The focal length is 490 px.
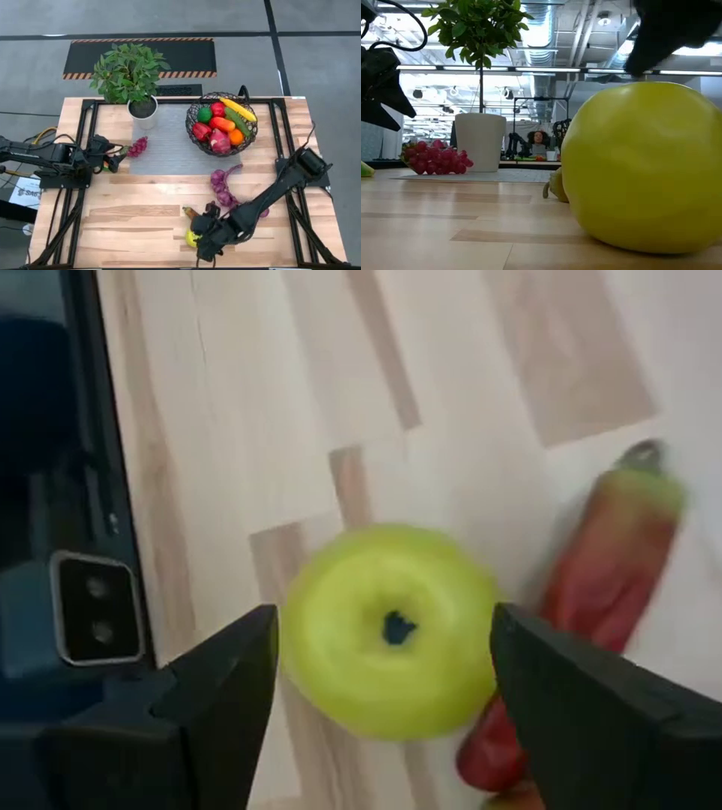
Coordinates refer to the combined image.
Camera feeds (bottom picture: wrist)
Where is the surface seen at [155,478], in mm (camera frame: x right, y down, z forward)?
(-99, -29, 230)

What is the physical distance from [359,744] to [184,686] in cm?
14.3

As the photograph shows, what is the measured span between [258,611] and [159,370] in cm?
19.0

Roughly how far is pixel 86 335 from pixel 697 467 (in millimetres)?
292

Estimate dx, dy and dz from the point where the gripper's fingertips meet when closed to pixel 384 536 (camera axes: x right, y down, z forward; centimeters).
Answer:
(0.2, -2.0, 5.5)

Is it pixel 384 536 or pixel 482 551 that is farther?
pixel 482 551

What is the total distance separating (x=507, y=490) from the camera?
20.1 centimetres

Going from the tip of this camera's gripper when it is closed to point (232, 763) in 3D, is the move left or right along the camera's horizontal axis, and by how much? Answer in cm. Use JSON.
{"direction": "left", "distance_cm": 2.6}

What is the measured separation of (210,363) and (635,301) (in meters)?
0.190

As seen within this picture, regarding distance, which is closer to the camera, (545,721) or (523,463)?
(545,721)

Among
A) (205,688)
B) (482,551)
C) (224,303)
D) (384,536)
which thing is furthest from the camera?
(224,303)

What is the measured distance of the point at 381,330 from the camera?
0.223 metres

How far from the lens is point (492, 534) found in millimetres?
199

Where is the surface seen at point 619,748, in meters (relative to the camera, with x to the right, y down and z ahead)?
(0.034, 0.027, 0.065)

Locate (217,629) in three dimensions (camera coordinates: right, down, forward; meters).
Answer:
(-0.064, 0.040, 0.212)

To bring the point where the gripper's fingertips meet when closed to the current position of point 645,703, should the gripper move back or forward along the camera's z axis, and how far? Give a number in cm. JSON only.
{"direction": "back", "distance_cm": 4.6}

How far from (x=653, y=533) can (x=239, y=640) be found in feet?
0.463

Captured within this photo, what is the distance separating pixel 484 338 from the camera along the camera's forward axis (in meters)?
0.214

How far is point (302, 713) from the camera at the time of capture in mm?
200

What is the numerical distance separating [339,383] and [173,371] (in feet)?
0.283

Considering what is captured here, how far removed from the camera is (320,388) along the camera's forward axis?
8.81 inches

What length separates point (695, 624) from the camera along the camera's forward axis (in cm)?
18.1

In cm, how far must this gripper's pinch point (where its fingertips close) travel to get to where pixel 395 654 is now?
4.8

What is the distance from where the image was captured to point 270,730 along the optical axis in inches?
7.90

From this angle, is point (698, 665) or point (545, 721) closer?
point (545, 721)

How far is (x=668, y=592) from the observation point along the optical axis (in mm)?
185

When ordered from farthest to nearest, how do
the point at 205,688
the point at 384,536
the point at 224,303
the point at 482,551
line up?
the point at 224,303, the point at 482,551, the point at 384,536, the point at 205,688
